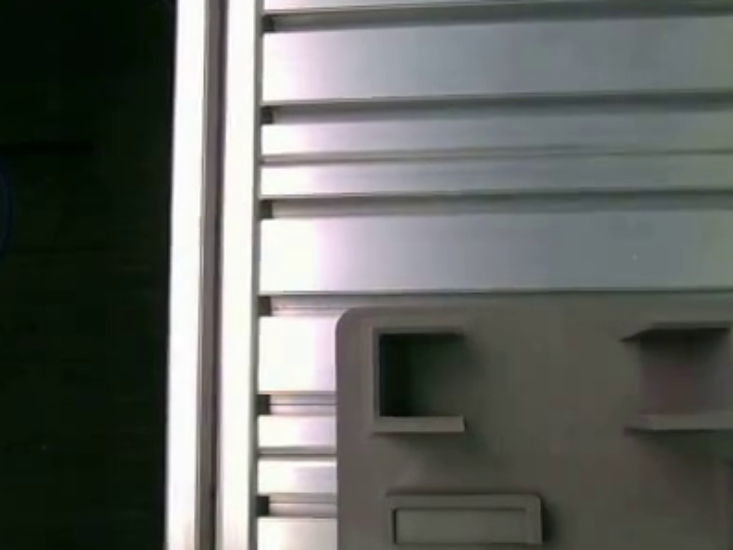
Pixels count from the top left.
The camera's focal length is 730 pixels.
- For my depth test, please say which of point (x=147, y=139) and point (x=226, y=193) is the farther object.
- Point (x=147, y=139)
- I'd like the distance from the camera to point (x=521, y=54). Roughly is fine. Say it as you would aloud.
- Thirty centimetres
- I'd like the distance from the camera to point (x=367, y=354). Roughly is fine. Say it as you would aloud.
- Twenty-four centimetres
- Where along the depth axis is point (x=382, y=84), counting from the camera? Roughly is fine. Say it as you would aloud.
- Thirty-one centimetres
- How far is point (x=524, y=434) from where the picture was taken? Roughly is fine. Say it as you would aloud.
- Twenty-seven centimetres
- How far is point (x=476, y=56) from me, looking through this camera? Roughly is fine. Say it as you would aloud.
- Thirty centimetres
